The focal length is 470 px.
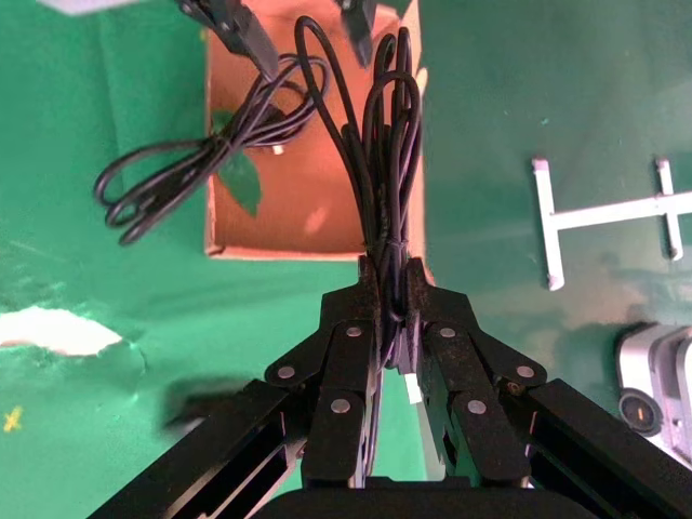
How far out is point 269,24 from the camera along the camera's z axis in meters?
0.463

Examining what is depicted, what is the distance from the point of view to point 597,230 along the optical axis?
69.9 cm

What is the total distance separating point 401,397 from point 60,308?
0.329m

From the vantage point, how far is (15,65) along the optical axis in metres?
0.356

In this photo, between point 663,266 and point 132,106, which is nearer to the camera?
point 132,106

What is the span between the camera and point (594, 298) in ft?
2.214

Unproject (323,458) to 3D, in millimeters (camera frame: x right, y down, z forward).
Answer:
(-4, 33, 78)

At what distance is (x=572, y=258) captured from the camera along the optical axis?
2.168ft

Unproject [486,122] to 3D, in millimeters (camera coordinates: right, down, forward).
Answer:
(179, -174, 597)

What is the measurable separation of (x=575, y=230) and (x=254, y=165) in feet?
1.570

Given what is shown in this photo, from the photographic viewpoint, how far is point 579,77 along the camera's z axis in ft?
2.323

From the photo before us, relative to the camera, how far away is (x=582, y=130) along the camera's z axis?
702 mm

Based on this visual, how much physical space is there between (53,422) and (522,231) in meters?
0.543

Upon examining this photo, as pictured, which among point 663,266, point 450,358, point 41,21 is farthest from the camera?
point 663,266

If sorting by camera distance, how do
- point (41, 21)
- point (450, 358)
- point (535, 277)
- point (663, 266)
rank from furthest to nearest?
point (663, 266) → point (535, 277) → point (41, 21) → point (450, 358)

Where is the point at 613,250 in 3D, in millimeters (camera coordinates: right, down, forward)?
(413, -14, 713)

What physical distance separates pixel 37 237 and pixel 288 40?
0.290 metres

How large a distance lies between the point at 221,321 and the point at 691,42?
1.048 meters

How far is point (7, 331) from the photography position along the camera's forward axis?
33.7 cm

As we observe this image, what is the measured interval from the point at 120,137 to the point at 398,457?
405 millimetres

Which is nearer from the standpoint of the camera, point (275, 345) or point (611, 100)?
point (275, 345)

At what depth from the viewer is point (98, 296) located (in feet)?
1.199
